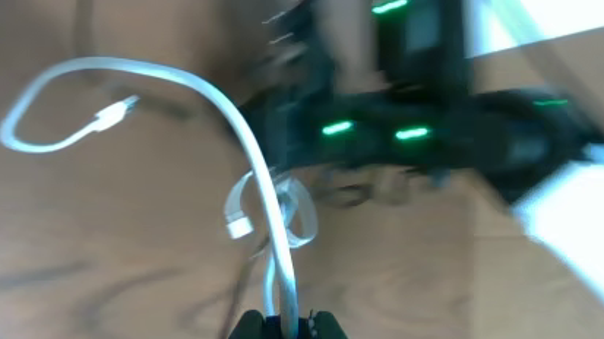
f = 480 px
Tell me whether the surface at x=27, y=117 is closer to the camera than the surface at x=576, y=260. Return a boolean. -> false
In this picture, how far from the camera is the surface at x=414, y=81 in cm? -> 30.7 centimeters
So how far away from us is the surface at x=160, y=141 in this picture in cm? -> 42.9 centimeters
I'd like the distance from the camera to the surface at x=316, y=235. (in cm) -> 59.7 centimeters
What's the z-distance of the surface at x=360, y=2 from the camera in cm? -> 73.4 centimeters
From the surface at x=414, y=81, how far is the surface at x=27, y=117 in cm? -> 27.6 centimeters
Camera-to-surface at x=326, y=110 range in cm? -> 34.4 centimeters
